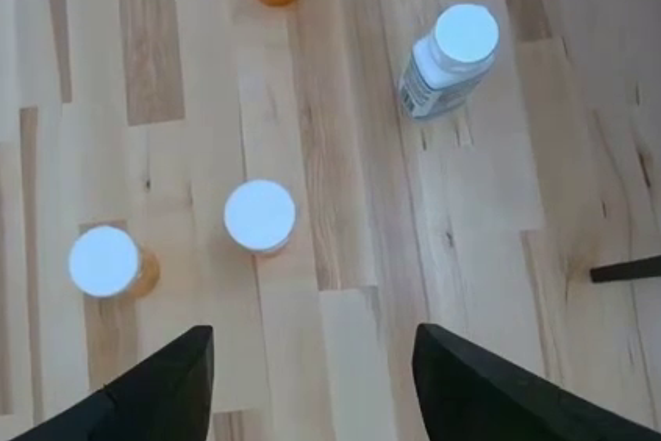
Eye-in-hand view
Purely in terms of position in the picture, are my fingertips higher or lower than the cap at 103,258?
Lower

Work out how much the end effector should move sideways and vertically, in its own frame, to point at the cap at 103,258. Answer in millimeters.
Left: 115 millimeters, down: 55 millimeters

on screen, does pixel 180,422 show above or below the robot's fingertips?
Below

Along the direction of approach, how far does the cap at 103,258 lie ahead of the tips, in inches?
8.1 inches

